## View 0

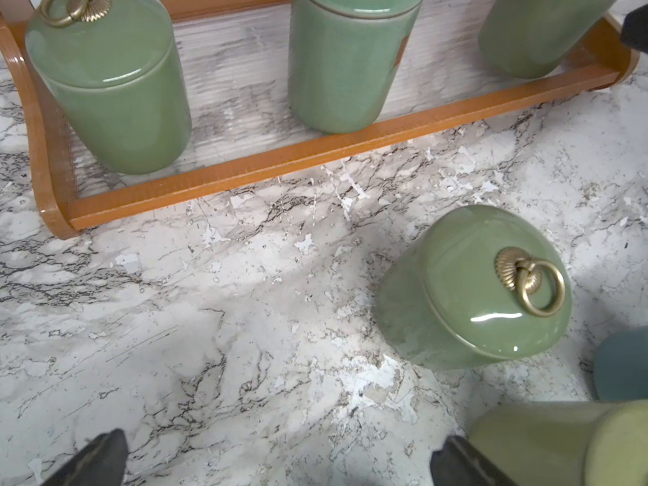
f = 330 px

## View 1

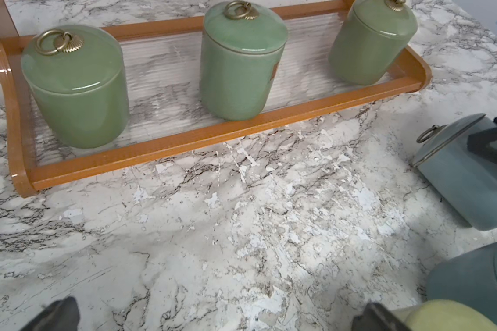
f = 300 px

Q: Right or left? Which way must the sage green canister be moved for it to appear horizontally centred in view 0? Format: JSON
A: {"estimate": "left"}
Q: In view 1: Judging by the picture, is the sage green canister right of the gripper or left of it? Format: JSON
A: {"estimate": "right"}
